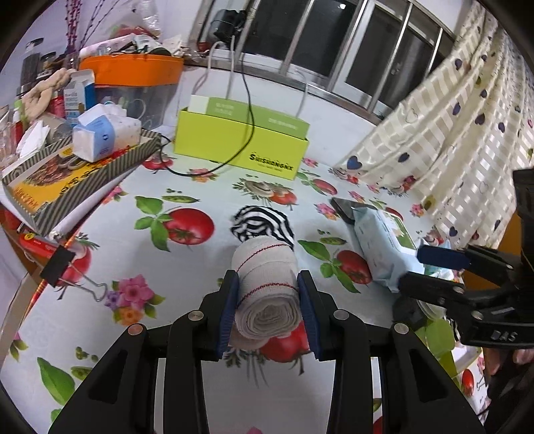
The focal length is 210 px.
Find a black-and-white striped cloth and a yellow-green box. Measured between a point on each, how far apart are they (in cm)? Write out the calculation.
Black-and-white striped cloth: pixel (253, 220), depth ≈ 22.5 cm
Yellow-green box: pixel (203, 136), depth ≈ 36.4 cm
Offset across the image ≈ 20.1 cm
Depth offset = 36.4 - 22.5 = 13.9 cm
Distance = √(offset across the image² + depth offset²) = √(20.1² + 13.9²) = 24.4 cm
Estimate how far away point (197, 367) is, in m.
0.053
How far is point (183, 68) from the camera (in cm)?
42.1
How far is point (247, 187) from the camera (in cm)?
36.2
